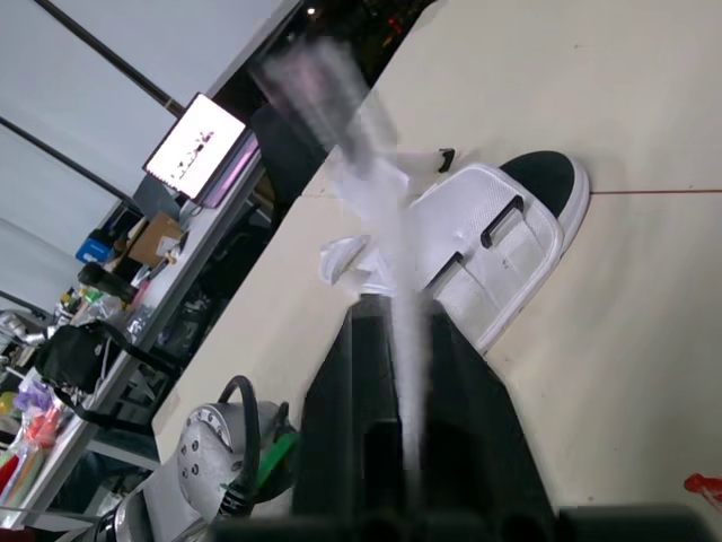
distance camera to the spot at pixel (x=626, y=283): 231mm
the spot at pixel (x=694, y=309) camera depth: 201mm
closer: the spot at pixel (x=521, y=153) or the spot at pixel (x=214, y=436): The spot at pixel (x=214, y=436)
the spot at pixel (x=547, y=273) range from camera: 270mm
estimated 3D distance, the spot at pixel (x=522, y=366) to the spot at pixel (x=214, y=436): 182mm
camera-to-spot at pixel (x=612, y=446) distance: 197mm
